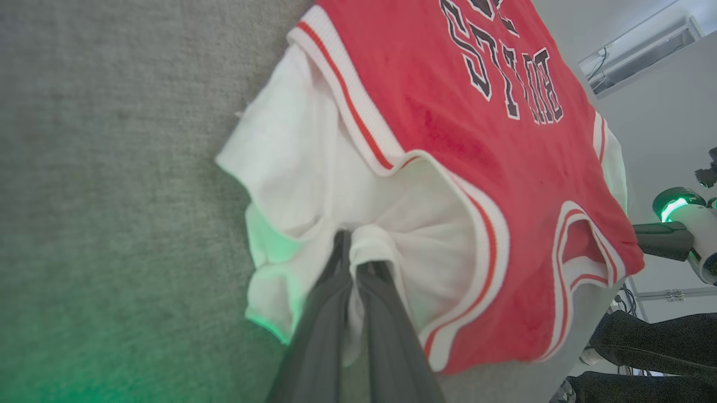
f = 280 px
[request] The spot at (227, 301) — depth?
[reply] 2.7 inches.
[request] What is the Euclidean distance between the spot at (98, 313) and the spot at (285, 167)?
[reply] 2.0 inches.
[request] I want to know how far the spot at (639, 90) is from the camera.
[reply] 50.3 inches.
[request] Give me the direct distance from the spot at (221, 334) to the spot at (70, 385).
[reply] 1.1 inches.
